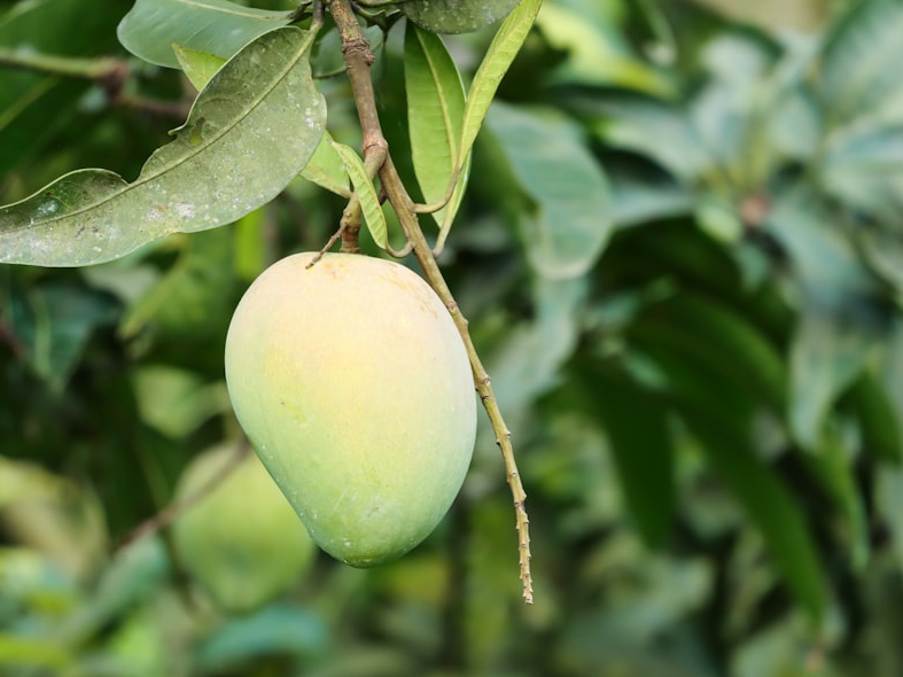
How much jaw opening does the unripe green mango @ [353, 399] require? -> It measures about 7.5 centimeters.
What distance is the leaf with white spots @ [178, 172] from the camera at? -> I'd estimate 58.8 centimeters.
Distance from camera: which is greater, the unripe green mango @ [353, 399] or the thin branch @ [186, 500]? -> That's the thin branch.
